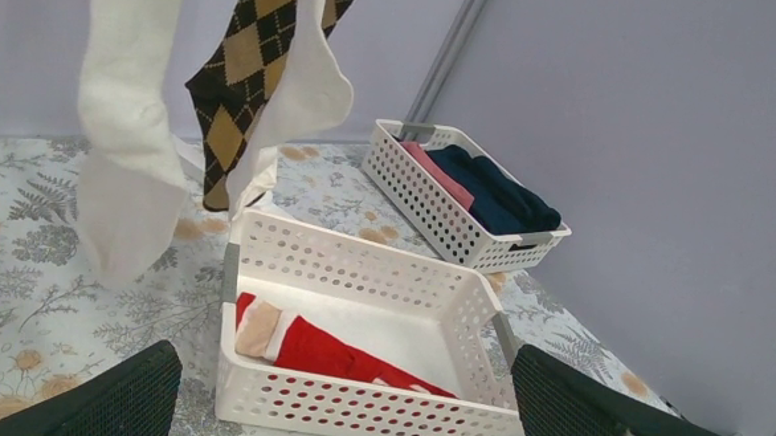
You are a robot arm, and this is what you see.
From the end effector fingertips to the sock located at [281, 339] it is 41.1 centimeters.
